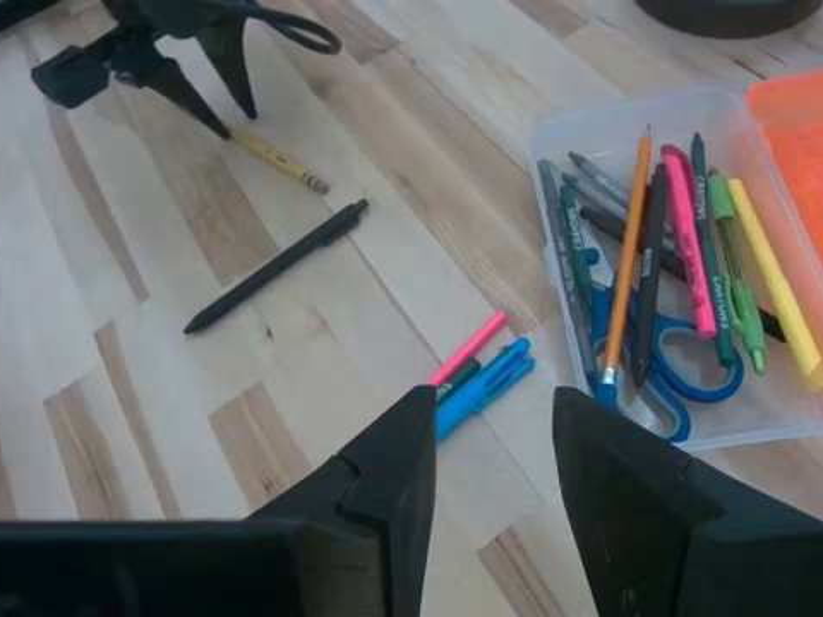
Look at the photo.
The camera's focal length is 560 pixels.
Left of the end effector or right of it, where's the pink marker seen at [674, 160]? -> right
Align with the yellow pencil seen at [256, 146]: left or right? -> left
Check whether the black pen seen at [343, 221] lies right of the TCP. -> no
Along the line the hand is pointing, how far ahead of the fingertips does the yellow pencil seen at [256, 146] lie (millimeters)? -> 336
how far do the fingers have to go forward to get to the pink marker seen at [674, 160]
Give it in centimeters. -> 26.1
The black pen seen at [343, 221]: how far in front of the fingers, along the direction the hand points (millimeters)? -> 276
